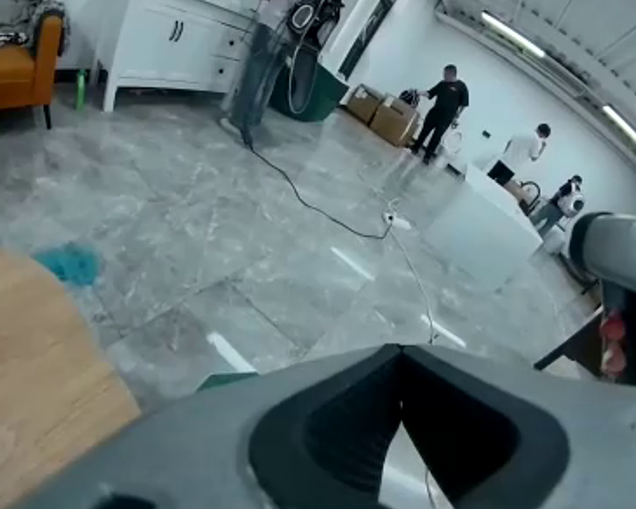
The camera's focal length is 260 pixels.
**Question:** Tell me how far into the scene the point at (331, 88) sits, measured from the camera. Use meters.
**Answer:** About 2.419m from the camera.

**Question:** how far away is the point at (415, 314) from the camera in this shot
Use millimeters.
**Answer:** It's roughly 1282mm from the lens.

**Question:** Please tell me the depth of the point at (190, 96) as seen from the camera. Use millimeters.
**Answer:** 1918mm, roughly.

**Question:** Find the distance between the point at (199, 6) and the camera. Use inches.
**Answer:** That's 46.6in.

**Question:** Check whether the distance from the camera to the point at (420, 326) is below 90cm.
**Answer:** No.

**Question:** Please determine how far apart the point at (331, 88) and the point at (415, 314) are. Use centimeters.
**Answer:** Close to 235.6cm.

